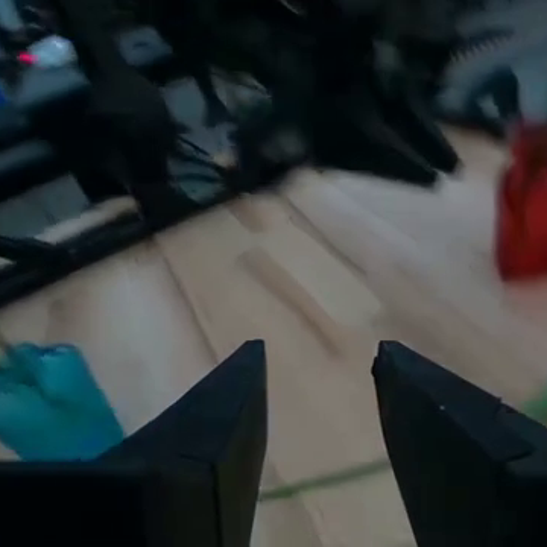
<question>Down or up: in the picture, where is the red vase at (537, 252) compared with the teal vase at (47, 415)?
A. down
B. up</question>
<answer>B.</answer>
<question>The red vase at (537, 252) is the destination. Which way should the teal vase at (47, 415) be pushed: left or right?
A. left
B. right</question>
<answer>B.</answer>
